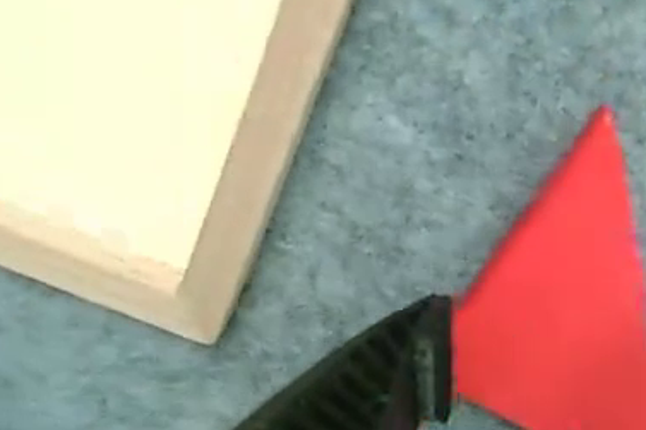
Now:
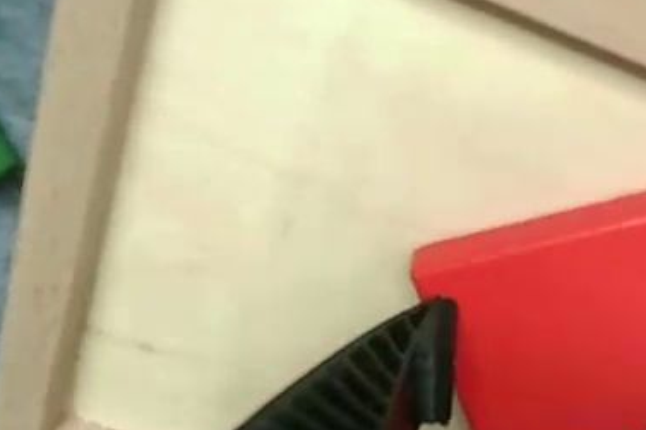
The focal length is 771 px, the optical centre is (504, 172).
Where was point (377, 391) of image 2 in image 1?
on the gripper
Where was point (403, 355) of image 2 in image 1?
on the gripper
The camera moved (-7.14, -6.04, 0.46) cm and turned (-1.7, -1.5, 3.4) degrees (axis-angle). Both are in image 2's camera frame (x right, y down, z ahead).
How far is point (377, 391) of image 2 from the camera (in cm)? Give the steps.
Same point in image 1: it moves with the camera, so can't triangulate
Depth ≈ 9.9 cm
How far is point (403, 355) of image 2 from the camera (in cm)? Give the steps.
Same point in image 1: it moves with the camera, so can't triangulate
Depth ≈ 10.5 cm
